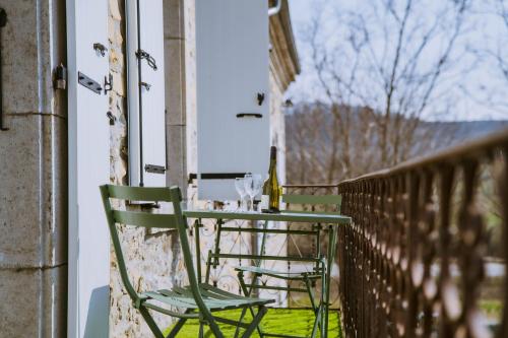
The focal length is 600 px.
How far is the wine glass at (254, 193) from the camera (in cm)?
324.8
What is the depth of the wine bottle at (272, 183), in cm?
328.7
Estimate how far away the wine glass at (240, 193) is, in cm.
328.1
